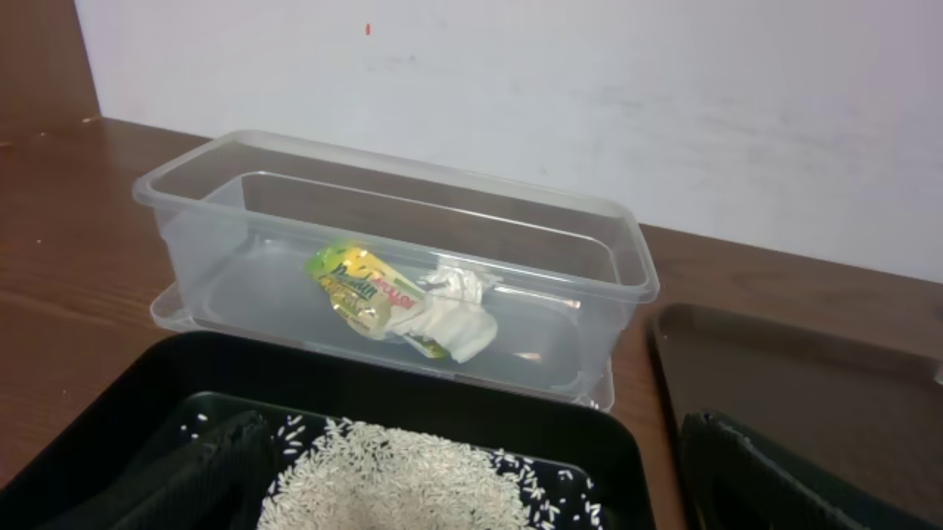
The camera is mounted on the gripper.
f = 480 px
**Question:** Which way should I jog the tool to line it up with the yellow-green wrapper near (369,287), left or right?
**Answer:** Left

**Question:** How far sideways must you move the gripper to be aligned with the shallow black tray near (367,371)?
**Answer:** 6.1 cm left

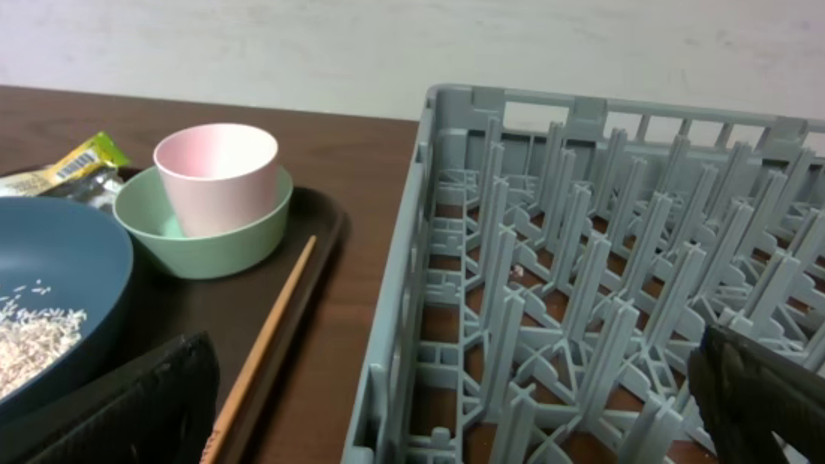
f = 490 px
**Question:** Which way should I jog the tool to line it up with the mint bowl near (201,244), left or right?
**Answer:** Left

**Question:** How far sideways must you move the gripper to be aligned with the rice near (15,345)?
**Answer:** 24.1 cm left

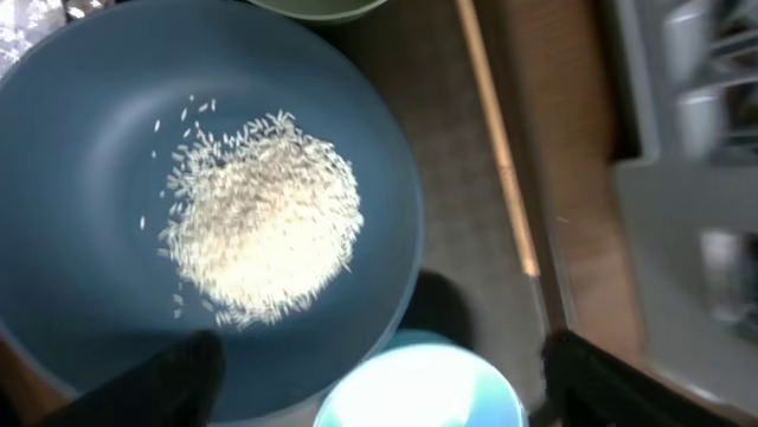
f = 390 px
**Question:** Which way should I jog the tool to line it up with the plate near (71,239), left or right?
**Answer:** Left

